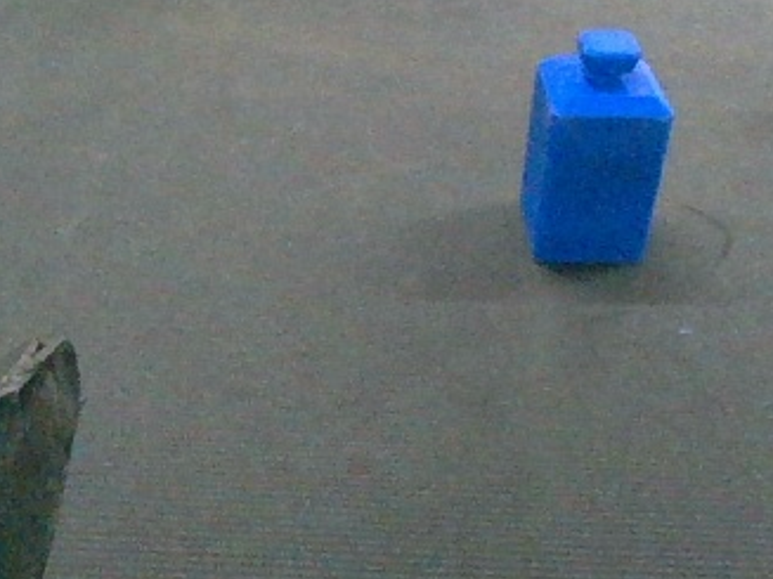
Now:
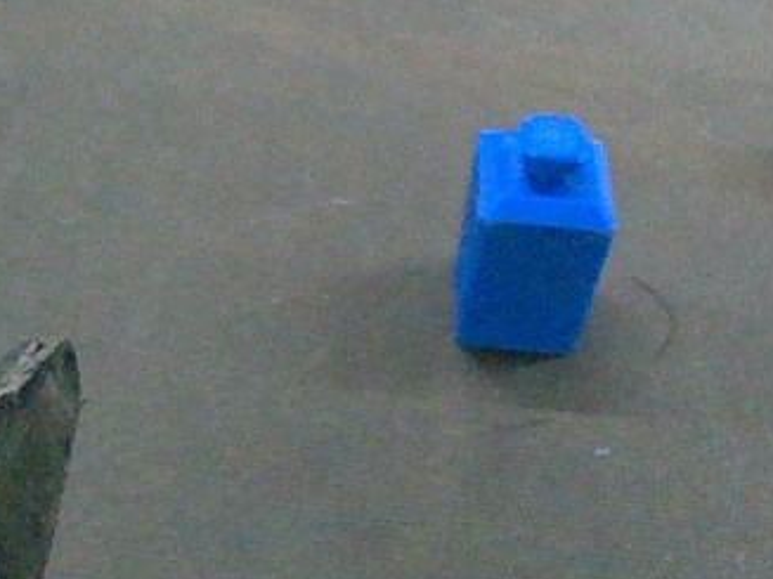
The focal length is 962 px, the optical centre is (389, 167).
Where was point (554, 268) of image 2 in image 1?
[621, 162]
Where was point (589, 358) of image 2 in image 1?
[657, 263]
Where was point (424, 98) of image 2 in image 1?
[465, 90]
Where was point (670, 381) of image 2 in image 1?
[734, 276]
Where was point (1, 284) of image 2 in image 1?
[104, 242]
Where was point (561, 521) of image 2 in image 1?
[659, 382]
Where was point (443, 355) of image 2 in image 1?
[524, 269]
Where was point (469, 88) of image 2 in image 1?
[504, 82]
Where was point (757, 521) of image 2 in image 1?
out of view
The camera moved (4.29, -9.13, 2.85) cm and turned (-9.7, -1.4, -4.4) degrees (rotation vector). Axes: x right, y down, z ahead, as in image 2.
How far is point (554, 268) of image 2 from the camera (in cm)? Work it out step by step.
In image 1: (621, 162)
Lens distortion: small
Corrected for the turn = (621, 162) rotated by (9.7, 1.4, 4.4) degrees = (655, 16)
Parallax in y = 16 − 268 = -252 px
Pixels from centre = 16 − 167 = -151 px
Depth = (focal length × move down − pixels from centre × move ahead) ÷ parallax = (962 × (-9.13) − (-151) × 2.85) ÷ (-252) = (-8783.06 − (-430.35)) ÷ (-252) = -8352.71 ÷ (-252) = 33.1 cm
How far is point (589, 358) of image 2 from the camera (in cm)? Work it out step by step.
In image 1: (657, 263)
Lens distortion: small
Corrected for the turn = (657, 263) rotated by (9.7, 1.4, 4.4) degrees = (679, 121)
Parallax in y = 121 − 358 = -237 px
Pixels from centre = 121 − 167 = -46 px
Depth = (focal length × move down − pixels from centre × move ahead) ÷ parallax = (962 × (-9.13) − (-46) × 2.85) ÷ (-237) = (-8783.06 − (-131.1)) ÷ (-237) = -8651.96 ÷ (-237) = 36.5 cm
